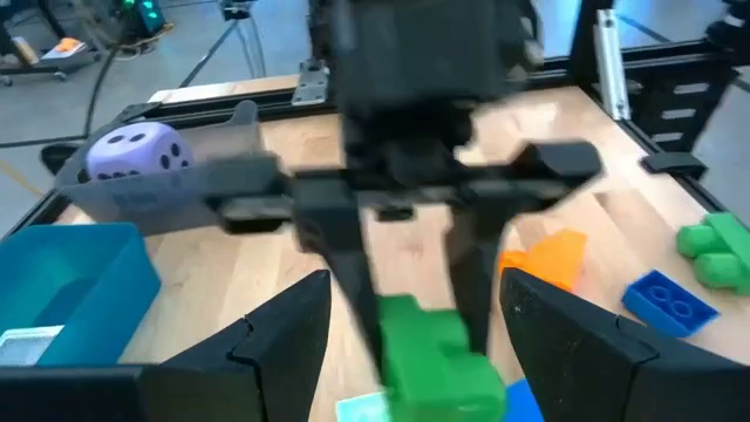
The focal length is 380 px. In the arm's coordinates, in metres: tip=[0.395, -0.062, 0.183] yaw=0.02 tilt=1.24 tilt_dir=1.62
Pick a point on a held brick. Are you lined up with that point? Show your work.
Held brick: at (434, 356)
Spot straight below the gripper: (416, 348)
Error right in the picture ≈ 0.006 m
Error up in the picture ≈ -0.003 m
Picture right, in the arm's axes = (cos(yaw), sin(yaw)) = (cos(0.02), sin(0.02)) = (1.000, 0.020)
Picture up, in the arm's axes = (-sin(yaw), cos(yaw)) = (-0.020, 1.000)
Move = error right × picture right + error up × picture up = 0.006 × (1.000, 0.020) + (-0.003) × (-0.020, 1.000) = (0.006, -0.003) m
Goal = tip + move = (0.395, -0.062) + (0.006, -0.003) = (0.401, -0.065) m
Length of the move = √(0.006² + (-0.003)²) = 0.007 m
Lined up (within 0.02 m)? 0.007 < 0.02, so yes
